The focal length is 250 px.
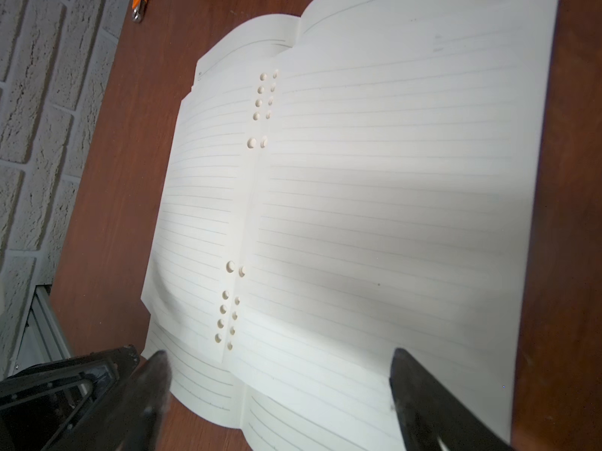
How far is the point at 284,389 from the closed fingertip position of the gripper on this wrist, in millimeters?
82

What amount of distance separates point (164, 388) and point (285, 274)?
92 millimetres

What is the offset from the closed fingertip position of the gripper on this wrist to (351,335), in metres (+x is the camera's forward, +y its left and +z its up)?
(0.051, -0.034, -0.009)

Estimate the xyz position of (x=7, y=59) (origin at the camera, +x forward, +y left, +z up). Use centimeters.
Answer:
(35.1, 45.1, 23.9)

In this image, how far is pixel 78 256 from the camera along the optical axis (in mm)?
369

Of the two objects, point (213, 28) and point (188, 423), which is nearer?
point (188, 423)

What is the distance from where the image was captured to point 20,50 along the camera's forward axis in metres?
0.360

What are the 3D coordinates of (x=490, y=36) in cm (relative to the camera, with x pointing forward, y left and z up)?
(13.1, -9.3, 8.7)

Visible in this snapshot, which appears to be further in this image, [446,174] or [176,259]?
[176,259]

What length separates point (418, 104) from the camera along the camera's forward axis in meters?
0.142

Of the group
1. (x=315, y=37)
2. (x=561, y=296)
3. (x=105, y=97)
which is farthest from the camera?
(x=105, y=97)

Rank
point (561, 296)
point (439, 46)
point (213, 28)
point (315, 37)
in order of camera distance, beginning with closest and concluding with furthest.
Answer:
point (561, 296)
point (439, 46)
point (315, 37)
point (213, 28)

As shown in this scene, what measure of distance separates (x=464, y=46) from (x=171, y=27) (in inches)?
13.62

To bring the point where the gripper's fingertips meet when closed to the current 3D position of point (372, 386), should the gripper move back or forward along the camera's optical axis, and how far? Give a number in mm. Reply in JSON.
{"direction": "forward", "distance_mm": 43}

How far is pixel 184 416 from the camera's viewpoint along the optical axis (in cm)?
20.5

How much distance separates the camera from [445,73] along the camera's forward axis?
138mm

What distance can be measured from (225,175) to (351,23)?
134 millimetres

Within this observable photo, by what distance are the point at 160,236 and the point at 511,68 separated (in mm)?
286

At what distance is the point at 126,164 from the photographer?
0.327 m

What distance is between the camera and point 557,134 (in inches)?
4.62

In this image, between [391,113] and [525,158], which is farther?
[391,113]

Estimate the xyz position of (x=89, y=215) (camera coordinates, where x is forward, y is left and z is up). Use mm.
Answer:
(369, 329, 14)

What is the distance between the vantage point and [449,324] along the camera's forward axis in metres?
0.126

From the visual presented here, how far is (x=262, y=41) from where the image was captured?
0.669ft

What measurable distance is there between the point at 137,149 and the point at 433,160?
1.112 feet

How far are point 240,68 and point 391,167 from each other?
0.510 feet

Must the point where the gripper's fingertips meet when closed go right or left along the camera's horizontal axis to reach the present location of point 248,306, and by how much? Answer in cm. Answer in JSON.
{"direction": "left", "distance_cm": 3.2}
